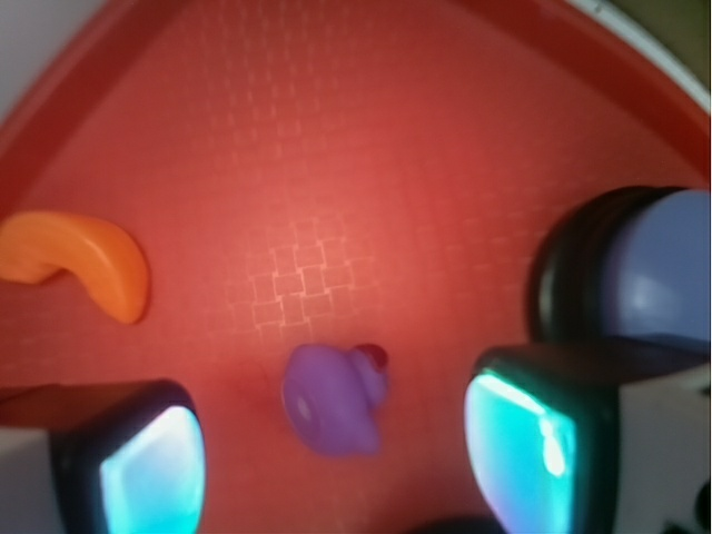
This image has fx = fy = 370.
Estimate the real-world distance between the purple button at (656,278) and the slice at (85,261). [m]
0.169 metres

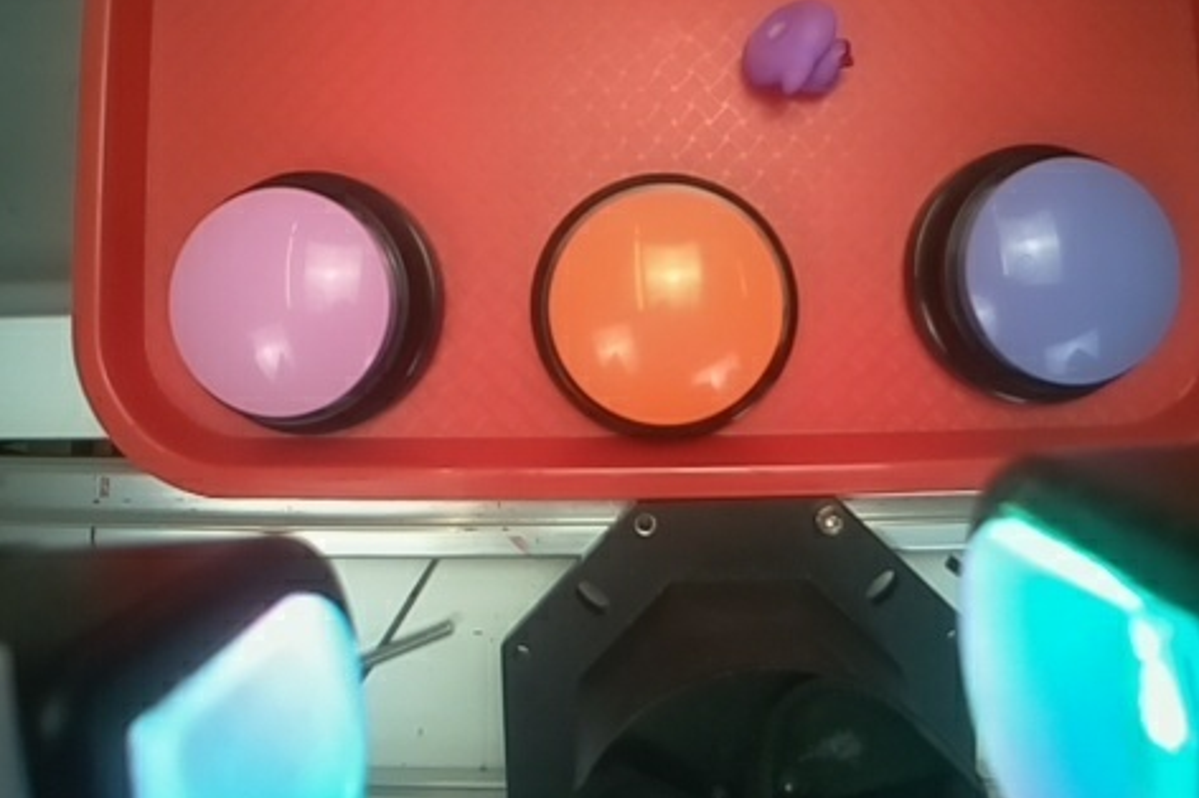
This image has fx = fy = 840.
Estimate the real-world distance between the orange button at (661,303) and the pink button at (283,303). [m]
0.113 metres

